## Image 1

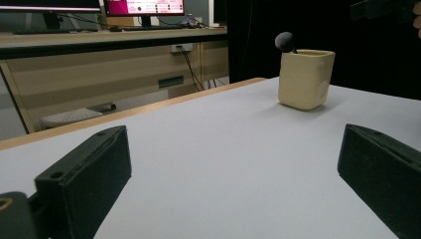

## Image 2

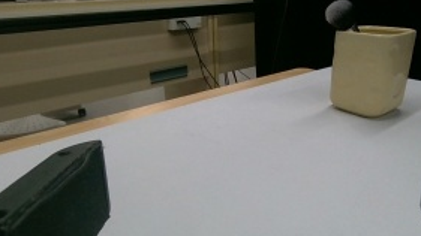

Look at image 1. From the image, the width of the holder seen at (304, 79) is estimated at 9.7 centimeters.
